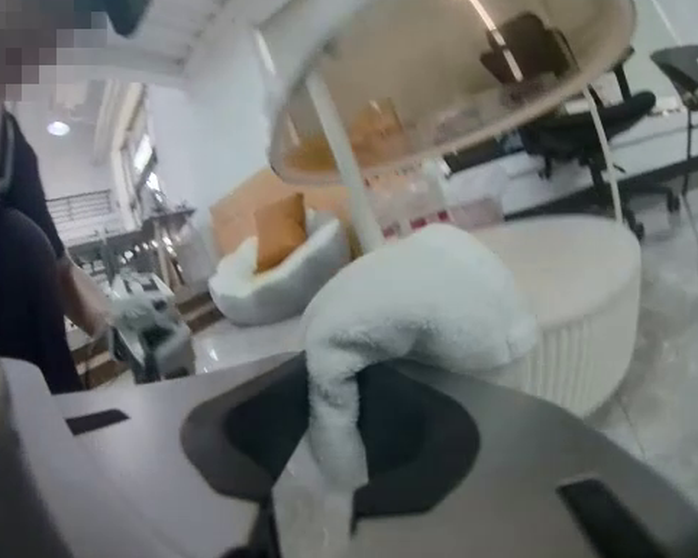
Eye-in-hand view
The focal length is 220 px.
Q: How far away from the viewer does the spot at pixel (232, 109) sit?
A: 153.8 centimetres
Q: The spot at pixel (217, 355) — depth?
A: 82.3 centimetres
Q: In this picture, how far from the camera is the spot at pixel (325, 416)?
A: 10.0 centimetres
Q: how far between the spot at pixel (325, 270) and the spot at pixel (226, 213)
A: 148.8 centimetres
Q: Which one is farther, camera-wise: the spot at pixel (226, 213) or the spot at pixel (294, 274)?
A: the spot at pixel (226, 213)
